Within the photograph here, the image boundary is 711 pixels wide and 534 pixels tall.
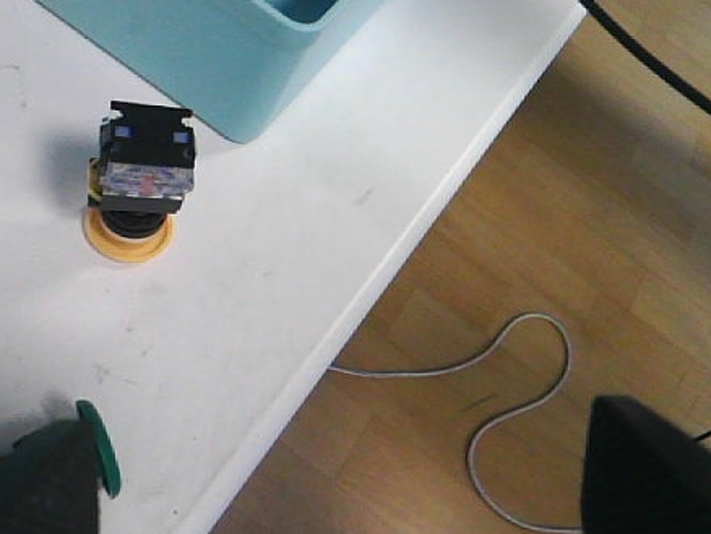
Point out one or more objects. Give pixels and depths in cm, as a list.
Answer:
- wooden floor (622, 237): 151.7 cm

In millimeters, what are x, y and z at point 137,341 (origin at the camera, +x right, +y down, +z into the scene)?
(-93, 32, 344)

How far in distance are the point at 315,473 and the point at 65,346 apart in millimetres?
829

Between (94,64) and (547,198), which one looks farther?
(547,198)

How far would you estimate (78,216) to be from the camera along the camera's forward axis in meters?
0.356

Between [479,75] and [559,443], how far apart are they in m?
0.922

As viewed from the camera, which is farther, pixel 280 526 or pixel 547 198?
pixel 547 198

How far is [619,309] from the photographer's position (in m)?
1.444

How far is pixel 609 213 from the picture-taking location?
1.529 m

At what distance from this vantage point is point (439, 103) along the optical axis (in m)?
0.472

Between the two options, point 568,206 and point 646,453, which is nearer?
point 646,453

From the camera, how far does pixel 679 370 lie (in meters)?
1.439

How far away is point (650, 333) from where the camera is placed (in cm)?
145.0

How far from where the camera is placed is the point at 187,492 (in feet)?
1.077

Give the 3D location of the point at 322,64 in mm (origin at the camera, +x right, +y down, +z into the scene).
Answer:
(-18, -110, 424)

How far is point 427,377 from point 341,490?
0.746 feet

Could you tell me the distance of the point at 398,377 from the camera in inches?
48.41

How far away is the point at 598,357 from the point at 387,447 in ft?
1.440
